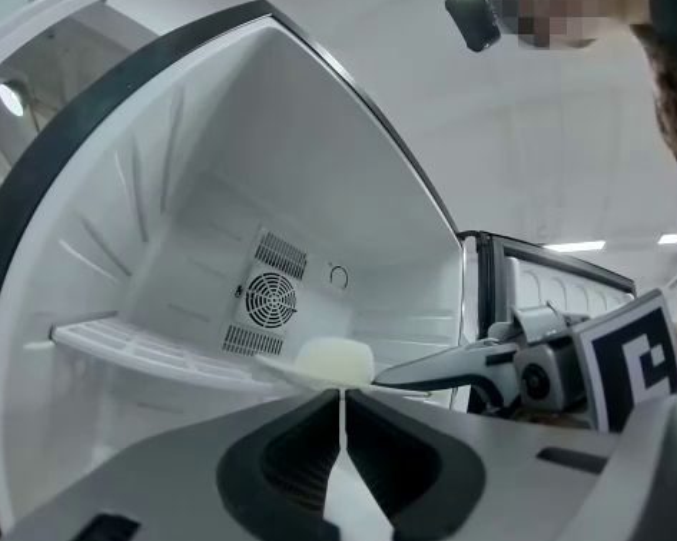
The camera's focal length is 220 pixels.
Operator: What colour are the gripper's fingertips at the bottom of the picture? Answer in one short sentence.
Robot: They are black.
Operator: Which is closer to where the photo was taken from, the point at (x=495, y=182) or the round fan grille @ (x=269, y=301)?
Robot: the round fan grille @ (x=269, y=301)
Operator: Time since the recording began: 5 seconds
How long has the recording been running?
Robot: 5 seconds
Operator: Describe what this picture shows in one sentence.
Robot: A gripper with black fingertips is in front of an open, mostly empty white fridge, with a second gripper bearing a black and white square marker on the right.
Operator: what is distance between the point at (x=206, y=331) and the round fan grille @ (x=269, y=301)
[cm]
Robot: Roughly 9.5 cm.
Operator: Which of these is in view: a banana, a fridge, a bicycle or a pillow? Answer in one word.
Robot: Fridge
Operator: the point at (x=442, y=186) further from lens than the point at (x=206, y=331)
Write 1 for yes and 0 for no.
Robot: 1
